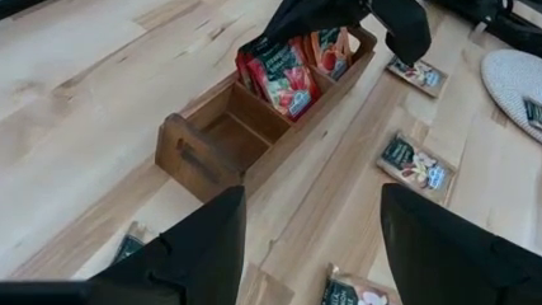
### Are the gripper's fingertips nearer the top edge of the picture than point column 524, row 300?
Yes.

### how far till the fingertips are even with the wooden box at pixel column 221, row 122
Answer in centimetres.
25.6 cm.

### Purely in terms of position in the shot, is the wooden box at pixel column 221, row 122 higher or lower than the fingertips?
Higher.

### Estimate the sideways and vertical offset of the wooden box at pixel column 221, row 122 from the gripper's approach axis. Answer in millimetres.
Left 63 mm, down 62 mm.

